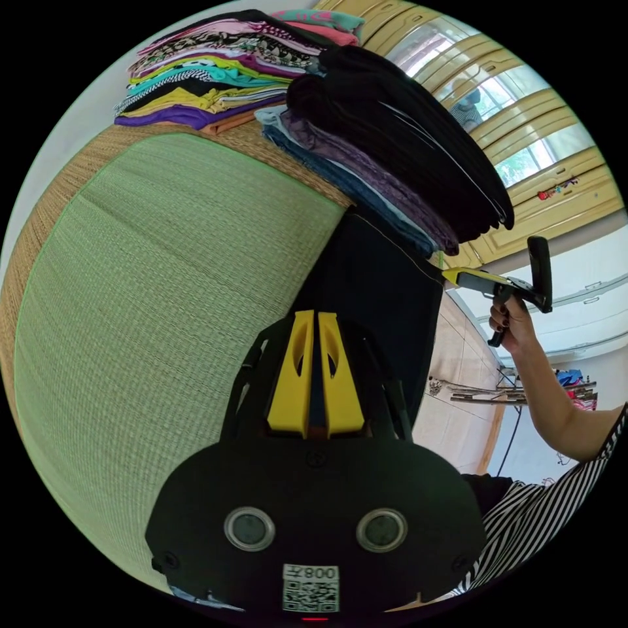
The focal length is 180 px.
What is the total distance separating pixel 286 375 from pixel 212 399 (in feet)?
0.42

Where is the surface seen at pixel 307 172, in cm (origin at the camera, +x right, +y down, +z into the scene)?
(-1.5, -23.3, 23.3)

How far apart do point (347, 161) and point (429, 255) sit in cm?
22.5

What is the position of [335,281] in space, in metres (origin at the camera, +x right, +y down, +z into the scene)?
(0.022, -0.047, 0.217)

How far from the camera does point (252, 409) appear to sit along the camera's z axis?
65 millimetres

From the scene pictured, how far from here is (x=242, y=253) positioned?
0.596 feet

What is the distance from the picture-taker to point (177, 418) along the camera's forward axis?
135mm

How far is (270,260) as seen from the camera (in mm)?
195

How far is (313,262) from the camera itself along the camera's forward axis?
0.22 m

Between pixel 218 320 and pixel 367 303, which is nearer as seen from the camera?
pixel 218 320

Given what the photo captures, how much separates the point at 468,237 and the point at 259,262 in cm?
34.9

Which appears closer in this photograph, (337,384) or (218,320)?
(337,384)

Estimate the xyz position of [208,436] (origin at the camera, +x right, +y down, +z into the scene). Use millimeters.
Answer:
(-113, 120, 146)

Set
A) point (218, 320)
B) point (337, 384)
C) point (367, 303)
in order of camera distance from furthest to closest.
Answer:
point (367, 303)
point (218, 320)
point (337, 384)

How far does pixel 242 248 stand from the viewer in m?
0.18

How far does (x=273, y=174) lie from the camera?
0.21m

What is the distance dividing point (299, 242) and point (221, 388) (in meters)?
0.19

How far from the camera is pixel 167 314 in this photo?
0.469ft

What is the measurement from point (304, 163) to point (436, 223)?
0.775ft

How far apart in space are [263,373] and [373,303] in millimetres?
186

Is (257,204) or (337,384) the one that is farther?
(257,204)

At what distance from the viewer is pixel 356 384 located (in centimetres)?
7.5

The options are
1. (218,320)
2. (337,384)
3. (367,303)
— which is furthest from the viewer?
(367,303)
